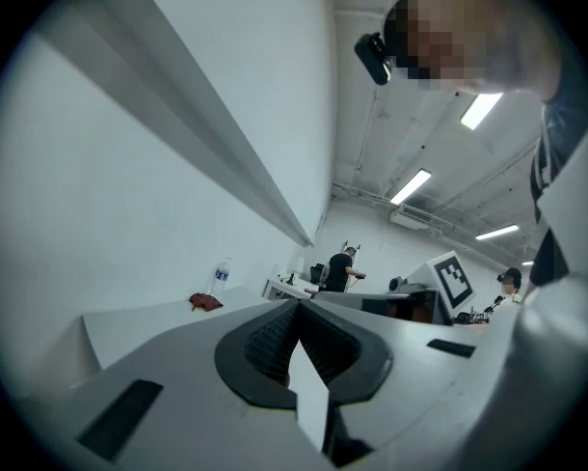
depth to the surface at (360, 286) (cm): 320
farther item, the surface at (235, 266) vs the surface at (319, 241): surface at (319, 241)
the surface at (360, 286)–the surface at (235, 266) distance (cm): 317
